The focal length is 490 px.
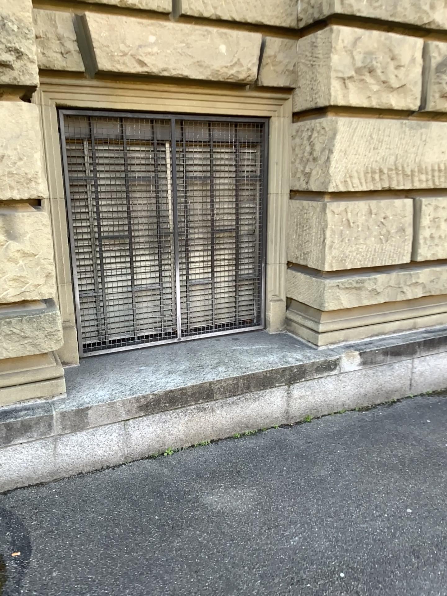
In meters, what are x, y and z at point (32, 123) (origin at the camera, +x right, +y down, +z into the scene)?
(-0.91, -0.81, 2.36)

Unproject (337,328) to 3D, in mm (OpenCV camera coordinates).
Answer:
(800, 256, 3420)

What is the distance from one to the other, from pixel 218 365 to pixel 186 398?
0.32 m

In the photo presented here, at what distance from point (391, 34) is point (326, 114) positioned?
625 millimetres

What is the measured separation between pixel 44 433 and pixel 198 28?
240cm

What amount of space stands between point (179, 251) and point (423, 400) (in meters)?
2.04

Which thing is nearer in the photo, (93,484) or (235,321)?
(93,484)

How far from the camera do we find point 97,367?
3074 millimetres

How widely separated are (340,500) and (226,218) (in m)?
1.98

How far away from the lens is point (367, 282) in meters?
3.38

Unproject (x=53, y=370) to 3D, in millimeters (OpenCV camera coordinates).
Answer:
(-909, 423, 2645)

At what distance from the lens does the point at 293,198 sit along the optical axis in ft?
11.1

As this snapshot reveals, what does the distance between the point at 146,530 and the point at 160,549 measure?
0.13 metres

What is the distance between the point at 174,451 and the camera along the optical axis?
2.91 m

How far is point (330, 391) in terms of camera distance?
129 inches

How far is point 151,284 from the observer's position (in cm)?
341

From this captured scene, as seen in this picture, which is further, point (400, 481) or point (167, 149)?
point (167, 149)

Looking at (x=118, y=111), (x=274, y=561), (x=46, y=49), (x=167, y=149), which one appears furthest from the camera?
(x=167, y=149)

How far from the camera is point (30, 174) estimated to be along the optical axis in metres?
2.38

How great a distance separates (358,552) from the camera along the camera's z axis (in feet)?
7.00

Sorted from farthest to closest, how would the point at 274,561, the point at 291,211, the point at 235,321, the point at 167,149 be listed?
the point at 235,321, the point at 291,211, the point at 167,149, the point at 274,561

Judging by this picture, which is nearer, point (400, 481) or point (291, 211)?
point (400, 481)

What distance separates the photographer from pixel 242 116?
3271 mm
